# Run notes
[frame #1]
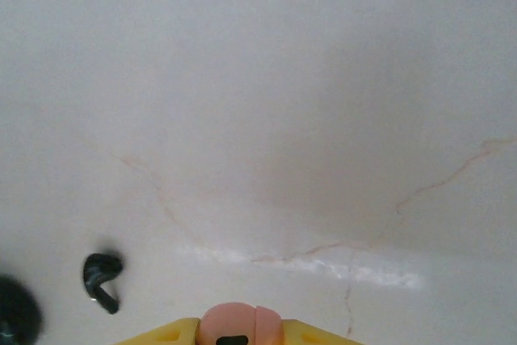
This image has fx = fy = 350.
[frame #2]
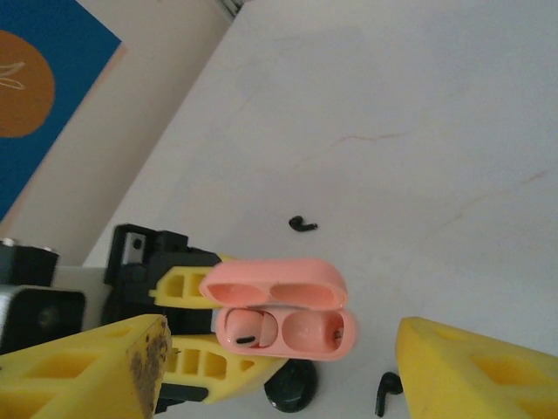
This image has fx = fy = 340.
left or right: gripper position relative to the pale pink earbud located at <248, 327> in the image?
right
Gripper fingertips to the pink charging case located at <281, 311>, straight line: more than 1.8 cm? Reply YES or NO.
YES
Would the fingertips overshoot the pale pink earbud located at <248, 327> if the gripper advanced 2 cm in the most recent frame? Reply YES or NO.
NO
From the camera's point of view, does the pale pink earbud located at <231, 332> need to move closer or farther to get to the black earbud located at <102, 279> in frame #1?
farther
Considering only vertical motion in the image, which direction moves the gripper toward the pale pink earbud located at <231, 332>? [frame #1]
up
